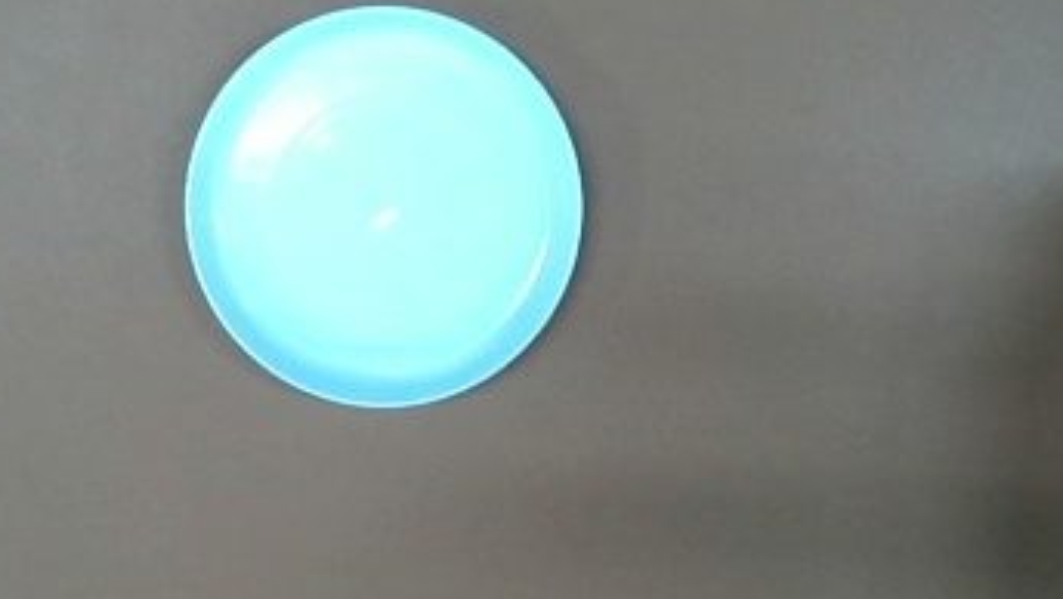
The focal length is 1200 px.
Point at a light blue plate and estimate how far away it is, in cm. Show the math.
Position in the image: (381, 180)
Edges: (384, 7), (384, 406)
Span in pixels = 406 - 7 = 399 px
True span ≈ 18.5 cm
Distance from the camera = focal length * true span / span in pixels = 1200 * 18.5 / 399 = 55.6 cm
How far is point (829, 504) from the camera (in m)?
0.599
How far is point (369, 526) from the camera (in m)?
0.605
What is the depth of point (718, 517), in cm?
60.0
